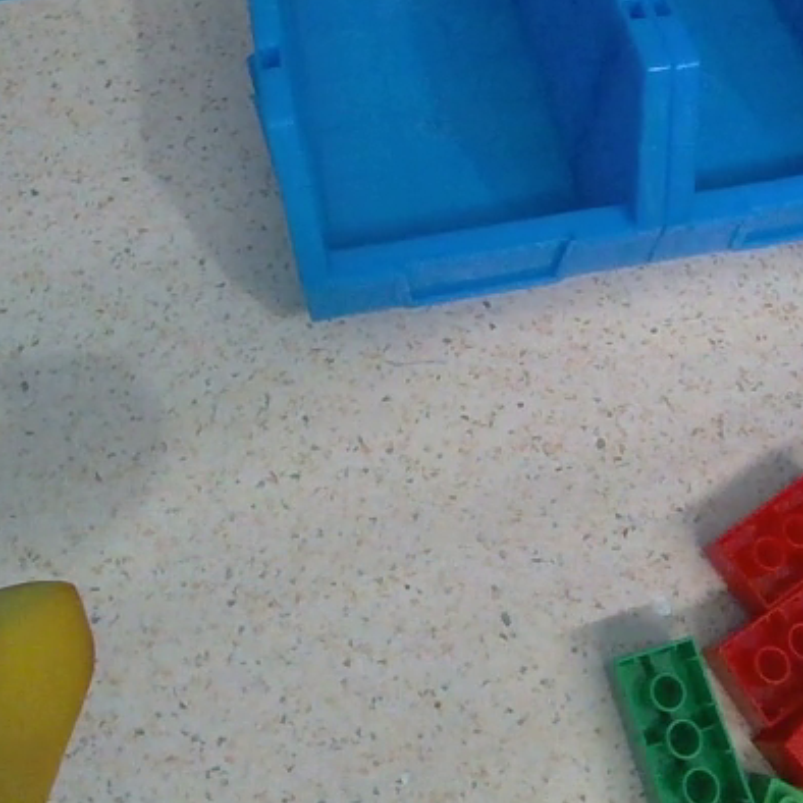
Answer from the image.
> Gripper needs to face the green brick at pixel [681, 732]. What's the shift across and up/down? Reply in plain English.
Needs 0.075 meters right and 0.188 meters down to point at the green brick at pixel [681, 732].
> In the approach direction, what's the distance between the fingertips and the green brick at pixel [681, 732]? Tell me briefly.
Roughly 0.125 meters ahead of the tips.
